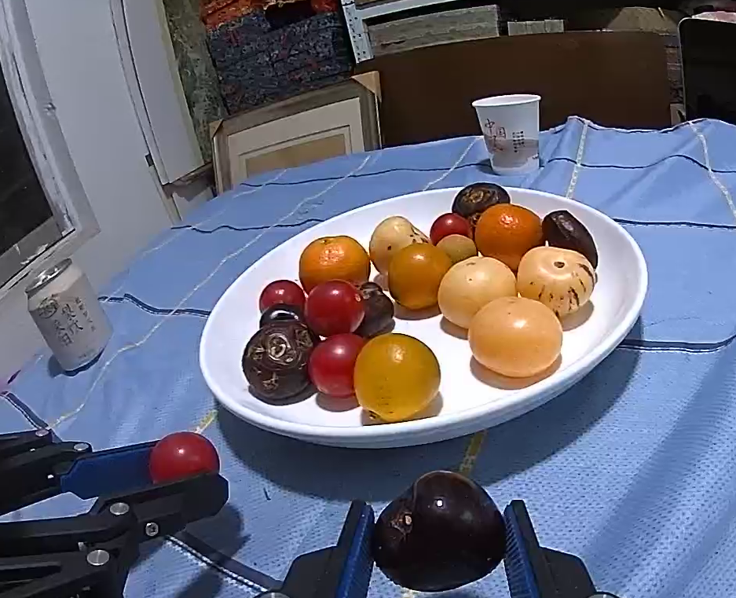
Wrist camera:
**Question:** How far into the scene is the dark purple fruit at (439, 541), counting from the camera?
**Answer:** The dark purple fruit at (439, 541) sits 98 mm from the camera.

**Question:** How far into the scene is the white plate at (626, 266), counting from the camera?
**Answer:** The white plate at (626, 266) sits 236 mm from the camera.

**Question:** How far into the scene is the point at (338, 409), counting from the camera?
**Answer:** The point at (338, 409) sits 230 mm from the camera.

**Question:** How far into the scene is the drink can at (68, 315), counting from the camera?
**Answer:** The drink can at (68, 315) sits 372 mm from the camera.

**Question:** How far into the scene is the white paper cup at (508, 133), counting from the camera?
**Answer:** The white paper cup at (508, 133) sits 477 mm from the camera.

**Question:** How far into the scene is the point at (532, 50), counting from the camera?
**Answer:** The point at (532, 50) sits 1166 mm from the camera.

